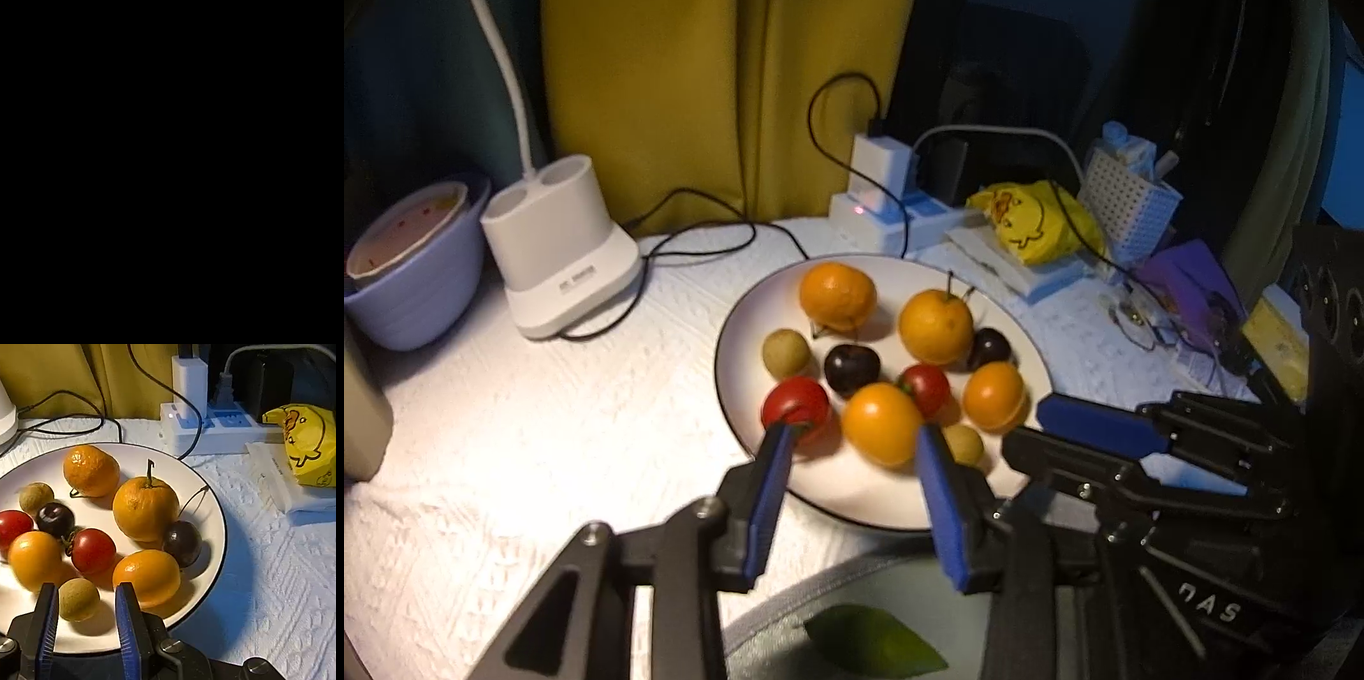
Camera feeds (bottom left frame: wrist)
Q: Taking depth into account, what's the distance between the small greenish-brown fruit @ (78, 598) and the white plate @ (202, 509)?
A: 10.5 cm.
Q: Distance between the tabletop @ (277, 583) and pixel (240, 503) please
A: 7.6 cm.
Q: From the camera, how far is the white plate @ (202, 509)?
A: 20.1 cm.
